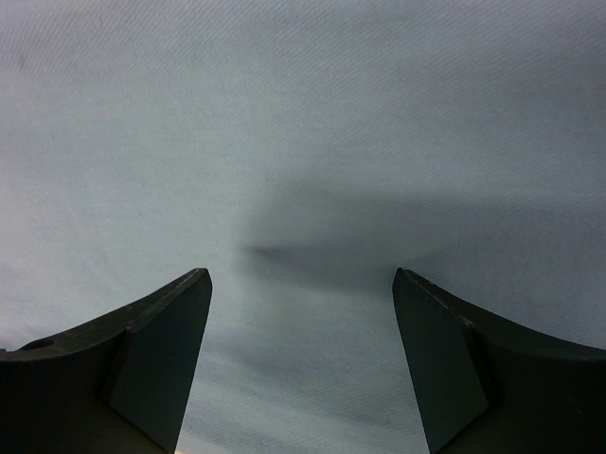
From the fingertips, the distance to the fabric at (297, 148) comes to 5.1cm.
